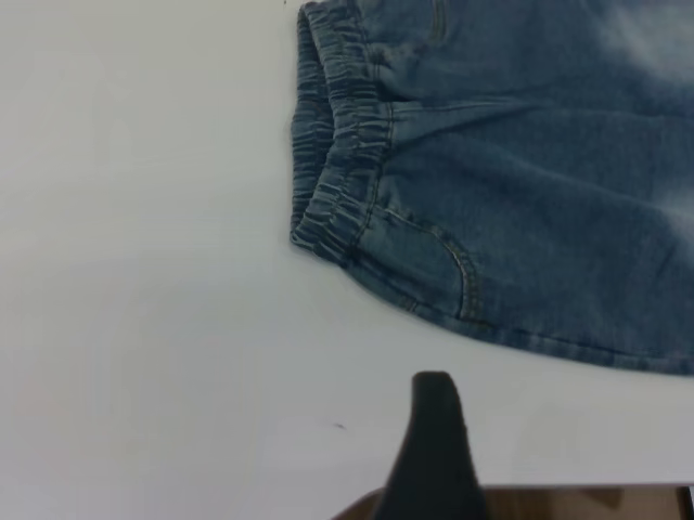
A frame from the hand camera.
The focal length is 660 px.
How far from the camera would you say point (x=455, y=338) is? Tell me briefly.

Depth: 40.3 cm.

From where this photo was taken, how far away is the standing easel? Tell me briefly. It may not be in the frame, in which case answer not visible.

not visible

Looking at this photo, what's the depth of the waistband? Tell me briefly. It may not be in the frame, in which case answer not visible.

It's 43.3 cm away.

